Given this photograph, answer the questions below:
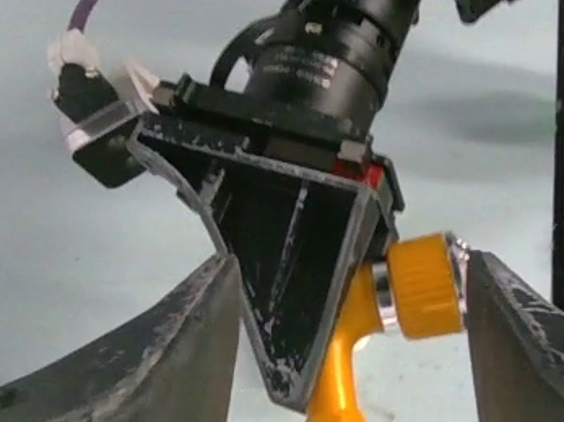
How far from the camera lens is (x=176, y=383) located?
93mm

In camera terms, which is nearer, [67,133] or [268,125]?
[268,125]

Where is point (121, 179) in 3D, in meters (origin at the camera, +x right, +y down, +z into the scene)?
(-0.076, -0.016, 0.348)

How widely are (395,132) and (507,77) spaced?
121 millimetres

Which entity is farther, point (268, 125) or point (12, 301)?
point (12, 301)

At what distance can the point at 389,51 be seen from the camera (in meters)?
0.299

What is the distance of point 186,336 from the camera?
0.100m

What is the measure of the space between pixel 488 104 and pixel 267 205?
381mm

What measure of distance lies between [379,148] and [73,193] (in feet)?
0.818

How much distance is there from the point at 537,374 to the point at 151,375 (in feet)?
0.152

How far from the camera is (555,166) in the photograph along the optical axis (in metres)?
0.539

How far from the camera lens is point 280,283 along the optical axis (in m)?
0.254

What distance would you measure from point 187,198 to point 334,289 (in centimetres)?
7.1

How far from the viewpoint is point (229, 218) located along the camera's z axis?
10.57 inches

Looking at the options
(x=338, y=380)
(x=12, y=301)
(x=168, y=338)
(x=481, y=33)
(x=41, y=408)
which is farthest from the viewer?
(x=481, y=33)

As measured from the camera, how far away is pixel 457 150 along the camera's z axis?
55.9cm

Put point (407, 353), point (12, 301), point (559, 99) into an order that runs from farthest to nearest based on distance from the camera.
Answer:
1. point (559, 99)
2. point (12, 301)
3. point (407, 353)

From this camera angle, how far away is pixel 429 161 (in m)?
0.557

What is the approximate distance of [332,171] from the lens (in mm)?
254

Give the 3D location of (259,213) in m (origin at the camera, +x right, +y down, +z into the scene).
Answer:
(-0.008, 0.001, 0.264)

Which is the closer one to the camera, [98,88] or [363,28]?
[363,28]

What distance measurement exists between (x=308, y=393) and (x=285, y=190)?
0.073 m

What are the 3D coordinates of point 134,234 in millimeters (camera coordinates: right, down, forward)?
(-110, 17, 550)
